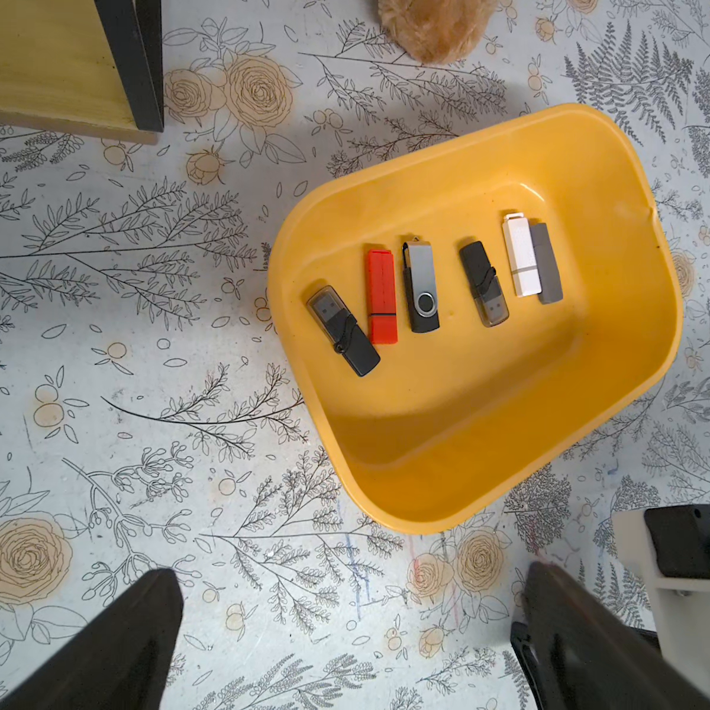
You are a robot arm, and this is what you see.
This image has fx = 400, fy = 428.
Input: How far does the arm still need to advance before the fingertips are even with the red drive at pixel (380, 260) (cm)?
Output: Looks like 19 cm.
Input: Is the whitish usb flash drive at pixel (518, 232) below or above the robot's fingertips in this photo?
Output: The whitish usb flash drive at pixel (518, 232) appears above the robot's fingertips in the photo.
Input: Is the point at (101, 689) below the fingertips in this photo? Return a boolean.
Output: True.
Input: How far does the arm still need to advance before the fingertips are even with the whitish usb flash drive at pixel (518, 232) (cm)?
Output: Looks like 23 cm.
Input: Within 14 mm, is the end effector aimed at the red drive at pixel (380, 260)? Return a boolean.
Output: false
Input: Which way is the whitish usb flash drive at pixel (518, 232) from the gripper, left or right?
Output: Right for the whitish usb flash drive at pixel (518, 232).
